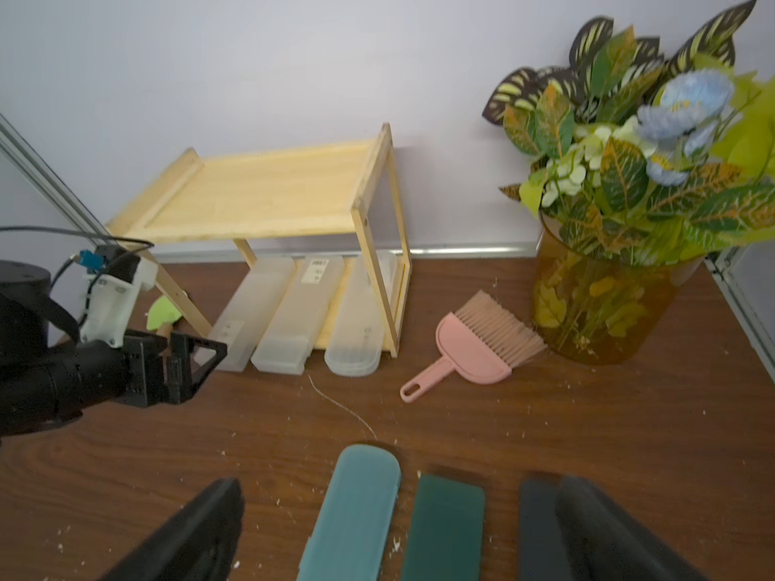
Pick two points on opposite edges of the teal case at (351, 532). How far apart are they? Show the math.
True size ≈ 7.7 cm
Edges: (316, 523), (386, 542)
Size in the image = √((386 − 316)² + (542 − 523)²) = 73 px
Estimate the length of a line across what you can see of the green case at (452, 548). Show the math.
True size ≈ 7.0 cm
Edges: (407, 540), (480, 553)
Size in the image = √((480 − 407)² + (553 − 540)²) = 74 px
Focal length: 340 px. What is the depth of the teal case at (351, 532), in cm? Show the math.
Distance = focal length × true size ÷ size in the image = 340 × 7.7 ÷ 73 = 35.9 cm
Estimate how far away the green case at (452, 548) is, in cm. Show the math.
Distance = focal length × true size ÷ size in the image = 340 × 7.0 ÷ 74 = 32.2 cm
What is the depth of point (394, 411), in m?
0.453
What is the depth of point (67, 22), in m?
0.470
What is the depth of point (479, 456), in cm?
39.5
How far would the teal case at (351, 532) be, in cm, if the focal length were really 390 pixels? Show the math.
Distance = focal length × true size ÷ size in the image = 390 × 7.7 ÷ 73 = 41.1 cm
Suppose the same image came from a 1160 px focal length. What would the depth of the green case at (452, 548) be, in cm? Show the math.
Distance = focal length × true size ÷ size in the image = 1160 × 7.0 ÷ 74 = 109.7 cm
